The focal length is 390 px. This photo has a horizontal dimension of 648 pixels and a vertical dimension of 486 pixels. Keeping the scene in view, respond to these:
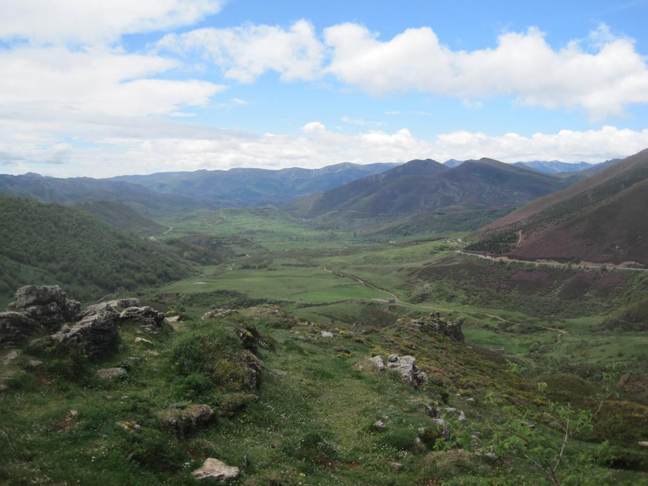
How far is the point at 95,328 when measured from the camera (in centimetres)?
2664

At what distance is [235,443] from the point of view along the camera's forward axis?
789 inches

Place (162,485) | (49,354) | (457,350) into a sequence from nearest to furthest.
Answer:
(162,485), (49,354), (457,350)

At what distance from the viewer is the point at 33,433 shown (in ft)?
54.9

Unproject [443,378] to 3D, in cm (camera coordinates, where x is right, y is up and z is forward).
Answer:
(1336, -1513, 4353)

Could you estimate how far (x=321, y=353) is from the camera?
46.2 meters

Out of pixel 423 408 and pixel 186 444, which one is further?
pixel 423 408

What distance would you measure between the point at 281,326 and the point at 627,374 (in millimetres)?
60988

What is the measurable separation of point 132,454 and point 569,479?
16269mm

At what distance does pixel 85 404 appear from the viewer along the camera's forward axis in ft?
65.1

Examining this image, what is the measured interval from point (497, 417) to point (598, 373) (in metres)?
57.0

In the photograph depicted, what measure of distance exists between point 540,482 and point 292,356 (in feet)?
80.7

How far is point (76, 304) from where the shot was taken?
33.3 meters

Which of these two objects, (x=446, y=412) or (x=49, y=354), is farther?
(x=446, y=412)

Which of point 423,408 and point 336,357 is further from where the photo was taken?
point 336,357

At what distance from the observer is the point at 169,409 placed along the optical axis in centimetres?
2058

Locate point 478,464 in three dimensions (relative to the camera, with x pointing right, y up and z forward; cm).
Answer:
(816, -1174, 2058)

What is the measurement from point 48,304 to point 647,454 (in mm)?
46723

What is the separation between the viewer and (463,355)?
65.6 meters

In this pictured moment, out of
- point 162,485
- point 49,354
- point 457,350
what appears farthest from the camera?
point 457,350

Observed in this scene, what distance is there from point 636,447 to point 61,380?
42.3 m

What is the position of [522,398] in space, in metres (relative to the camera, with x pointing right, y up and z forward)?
(22.91, -17.94, 44.88)

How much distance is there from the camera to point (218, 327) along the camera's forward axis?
3164 cm
